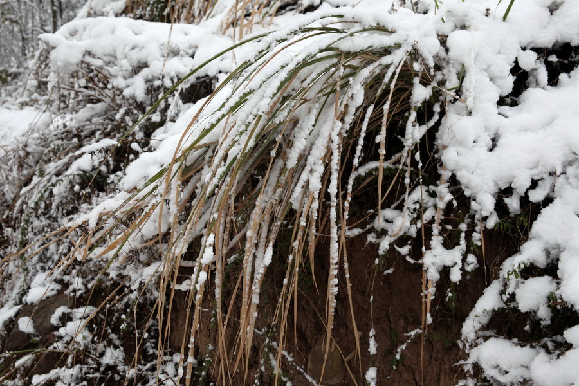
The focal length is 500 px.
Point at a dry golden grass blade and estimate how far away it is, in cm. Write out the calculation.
Location: (384, 130)
Edge pixels: (379, 226), (407, 53)
Apparent size = √((407 − 379)² + (226 − 53)²) = 175 px
Actual size ≈ 40.0 cm
Distance = focal length × actual size ÷ apparent size = 500 × 40.0 ÷ 175 = 114.3 cm
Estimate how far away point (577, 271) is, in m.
1.040
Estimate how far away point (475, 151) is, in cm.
117.9
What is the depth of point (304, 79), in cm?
123.6
